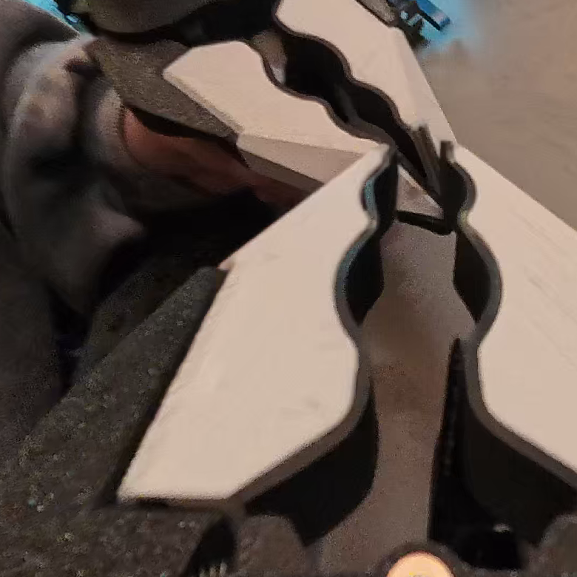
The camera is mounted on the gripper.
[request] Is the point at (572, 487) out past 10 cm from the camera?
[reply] no
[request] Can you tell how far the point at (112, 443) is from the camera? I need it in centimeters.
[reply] 7.8 cm
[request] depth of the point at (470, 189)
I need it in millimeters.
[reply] 109 mm
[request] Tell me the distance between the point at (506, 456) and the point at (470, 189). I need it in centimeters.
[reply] 5.7 cm
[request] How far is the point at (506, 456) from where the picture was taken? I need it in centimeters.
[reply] 6.8 cm
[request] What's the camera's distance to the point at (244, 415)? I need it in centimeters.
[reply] 7.7 cm
